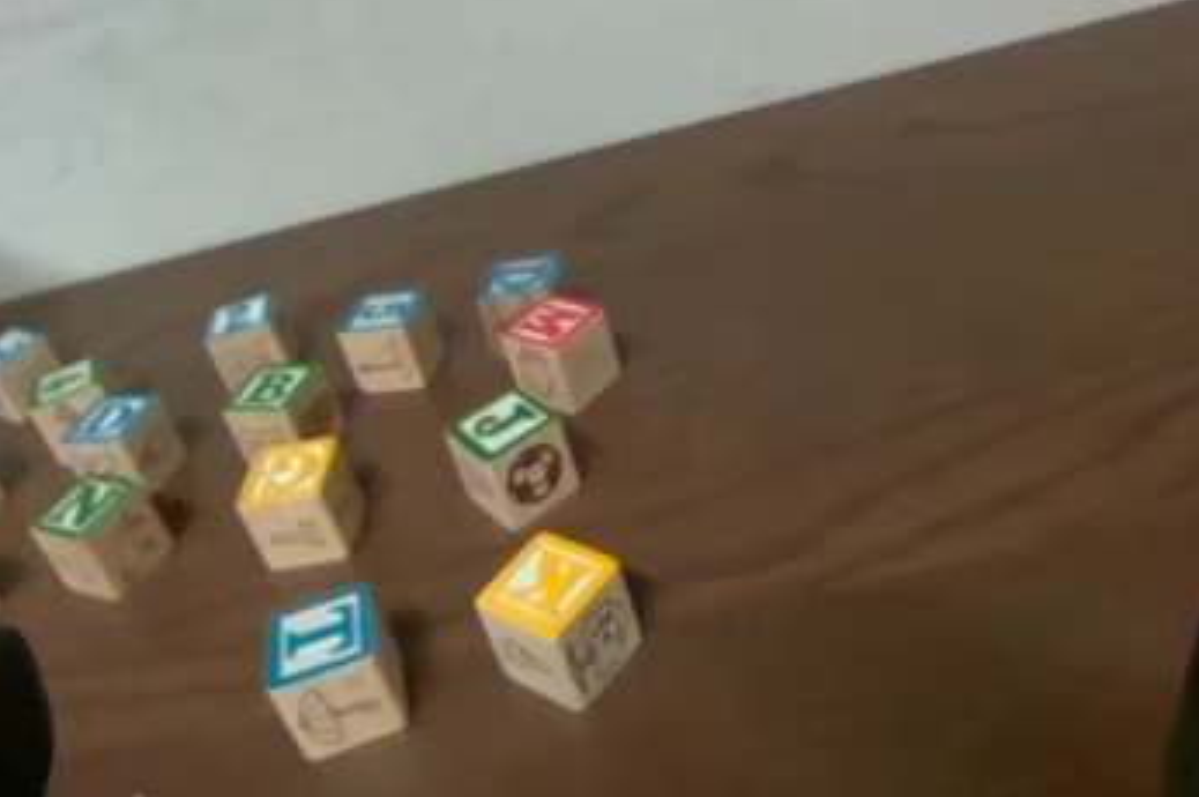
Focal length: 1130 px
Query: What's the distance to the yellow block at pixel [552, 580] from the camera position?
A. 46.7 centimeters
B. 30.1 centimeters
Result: B. 30.1 centimeters
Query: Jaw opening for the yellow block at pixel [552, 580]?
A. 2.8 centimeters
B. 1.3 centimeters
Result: A. 2.8 centimeters
